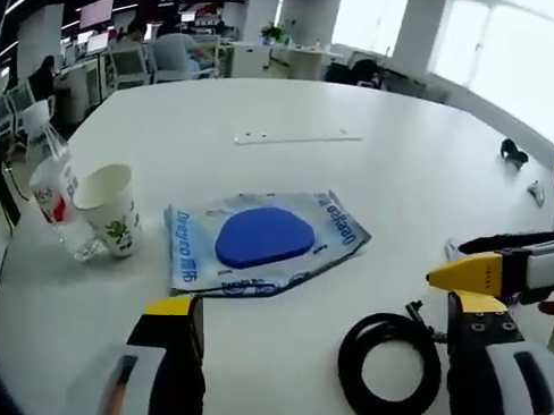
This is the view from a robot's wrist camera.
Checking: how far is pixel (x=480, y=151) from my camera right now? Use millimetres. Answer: 647
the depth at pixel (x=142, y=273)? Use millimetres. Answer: 220
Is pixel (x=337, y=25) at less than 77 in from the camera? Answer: No
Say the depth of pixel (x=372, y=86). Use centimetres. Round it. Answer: 233
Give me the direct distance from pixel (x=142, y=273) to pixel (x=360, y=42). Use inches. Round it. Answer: 167
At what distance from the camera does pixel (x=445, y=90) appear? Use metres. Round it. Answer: 1.94
